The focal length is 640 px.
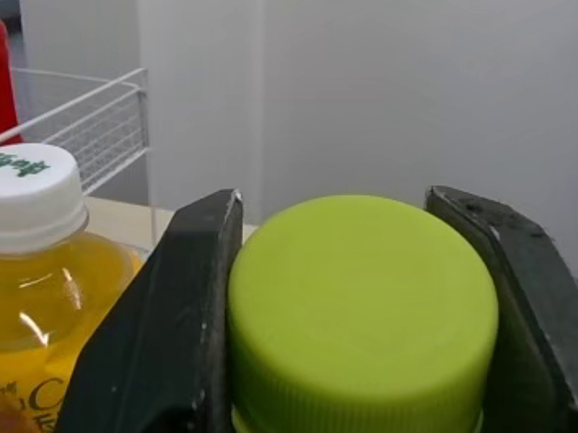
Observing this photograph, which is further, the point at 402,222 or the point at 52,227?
the point at 52,227

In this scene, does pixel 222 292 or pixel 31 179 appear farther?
pixel 31 179

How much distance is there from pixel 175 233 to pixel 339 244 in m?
0.020

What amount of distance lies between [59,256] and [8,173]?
2.4 cm

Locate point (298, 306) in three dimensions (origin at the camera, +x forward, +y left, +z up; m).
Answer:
(0.071, -0.001, -0.010)

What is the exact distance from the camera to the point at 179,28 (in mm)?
853

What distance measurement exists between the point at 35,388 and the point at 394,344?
4.38 inches

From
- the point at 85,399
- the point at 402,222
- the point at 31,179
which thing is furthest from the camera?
the point at 31,179

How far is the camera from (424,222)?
8.1cm

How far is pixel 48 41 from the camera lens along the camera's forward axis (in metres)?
0.814

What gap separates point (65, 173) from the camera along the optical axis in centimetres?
14.9

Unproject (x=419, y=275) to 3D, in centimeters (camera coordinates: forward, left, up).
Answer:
(7.4, -1.5, -0.7)

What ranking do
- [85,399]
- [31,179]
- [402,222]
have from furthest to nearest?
[31,179], [402,222], [85,399]

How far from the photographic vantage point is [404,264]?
0.075 meters

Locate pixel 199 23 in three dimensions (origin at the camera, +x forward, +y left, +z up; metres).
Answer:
(0.902, 0.130, 0.279)

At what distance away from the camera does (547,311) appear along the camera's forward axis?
6.6 centimetres

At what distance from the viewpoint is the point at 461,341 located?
67mm

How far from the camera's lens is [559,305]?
6.7 centimetres

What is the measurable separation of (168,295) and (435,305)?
29 millimetres

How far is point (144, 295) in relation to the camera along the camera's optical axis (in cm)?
6.9

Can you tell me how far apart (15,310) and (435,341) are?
118 millimetres

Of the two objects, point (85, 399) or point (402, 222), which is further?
point (402, 222)
